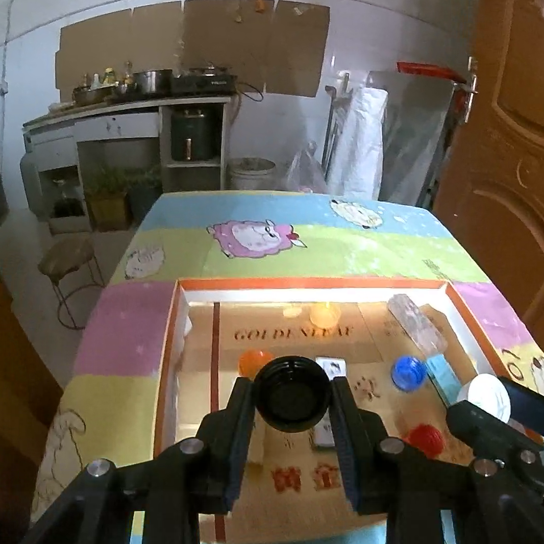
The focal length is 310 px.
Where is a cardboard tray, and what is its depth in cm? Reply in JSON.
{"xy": [311, 283], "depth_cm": 31.1}
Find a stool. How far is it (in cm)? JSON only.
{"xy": [70, 260], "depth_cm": 94.5}
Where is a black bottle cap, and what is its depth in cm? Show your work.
Location: (293, 394)
Edges: (292, 356), (292, 433)
Size in the image = 433 - 356 = 77 px
Physical size ≈ 3.1 cm
Distance from the camera = focal length × physical size / size in the image = 310 × 3.1 / 77 = 12.5 cm
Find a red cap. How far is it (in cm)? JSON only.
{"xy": [424, 437], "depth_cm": 20.8}
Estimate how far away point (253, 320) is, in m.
0.300
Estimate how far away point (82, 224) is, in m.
1.532
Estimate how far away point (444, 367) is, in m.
0.259
